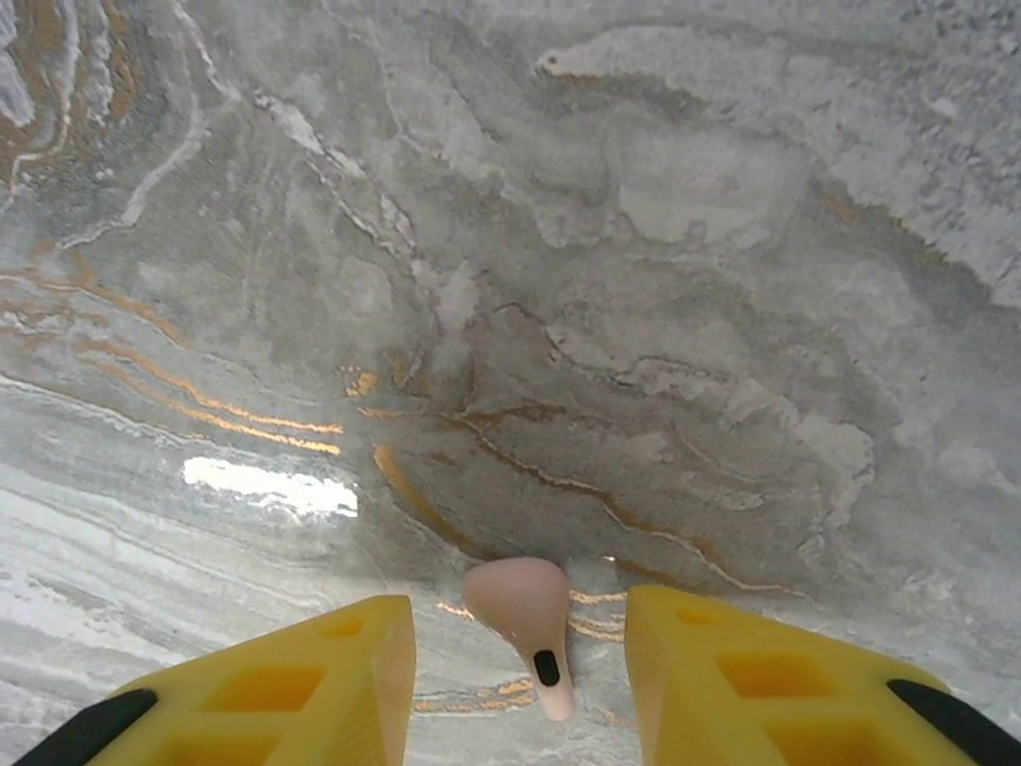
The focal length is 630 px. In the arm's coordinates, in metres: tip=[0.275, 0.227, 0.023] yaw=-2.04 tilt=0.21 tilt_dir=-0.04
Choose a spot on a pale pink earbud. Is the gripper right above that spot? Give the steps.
Pale pink earbud: at (519, 597)
Where the gripper would land: (523, 592)
Error right in the picture ≈ 0.000 m
Error up in the picture ≈ -0.001 m
Picture right, in the arm's axes = (cos(yaw), sin(yaw)) = (cos(-2.04), sin(-2.04)) = (-0.452, -0.892)
Picture up, in the arm's axes = (-sin(yaw), cos(yaw)) = (0.892, -0.452)
Move = error right × picture right + error up × picture up = 0.000 × (-0.452, -0.892) + (-0.001) × (0.892, -0.452) = (-0.001, 0.000) m
New position = tip + move = (0.275, 0.227) + (-0.001, 0.000) = (0.274, 0.227) m
Distance to move = √((-0.001)² + 0.000²) = 0.001 m
Lined up (within 0.02 m)? 0.001 < 0.02, so yes
